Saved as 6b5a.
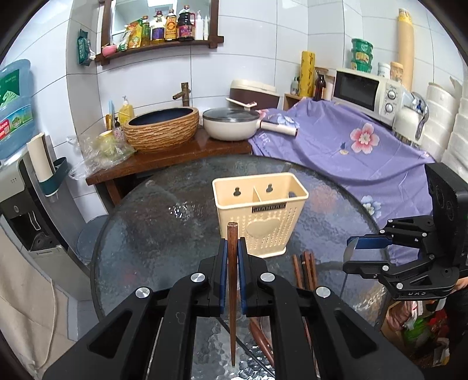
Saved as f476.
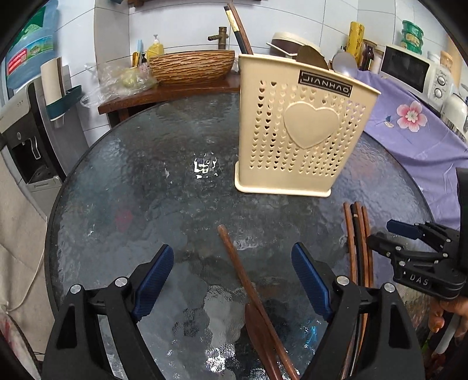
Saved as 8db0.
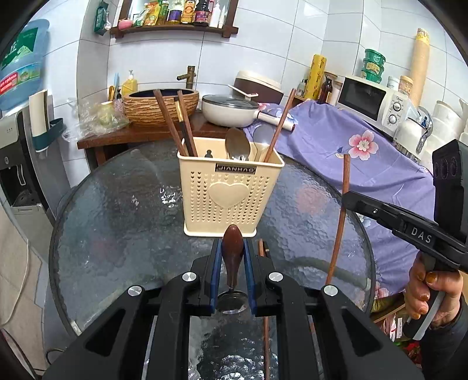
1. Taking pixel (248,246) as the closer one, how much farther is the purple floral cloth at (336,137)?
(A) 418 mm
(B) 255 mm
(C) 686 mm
(C)
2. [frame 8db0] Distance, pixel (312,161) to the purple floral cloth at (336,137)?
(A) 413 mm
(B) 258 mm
(B)
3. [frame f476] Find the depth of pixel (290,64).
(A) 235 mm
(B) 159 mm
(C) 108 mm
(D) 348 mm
(C)
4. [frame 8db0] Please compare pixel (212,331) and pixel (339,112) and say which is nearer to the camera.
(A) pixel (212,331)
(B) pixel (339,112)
(A)
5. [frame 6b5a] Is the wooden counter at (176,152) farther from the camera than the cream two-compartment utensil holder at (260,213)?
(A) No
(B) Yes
(B)
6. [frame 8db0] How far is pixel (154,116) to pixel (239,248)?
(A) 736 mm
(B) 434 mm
(A)
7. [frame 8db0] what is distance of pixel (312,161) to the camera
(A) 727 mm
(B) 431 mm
(A)
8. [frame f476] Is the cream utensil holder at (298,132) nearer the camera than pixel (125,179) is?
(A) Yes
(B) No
(A)
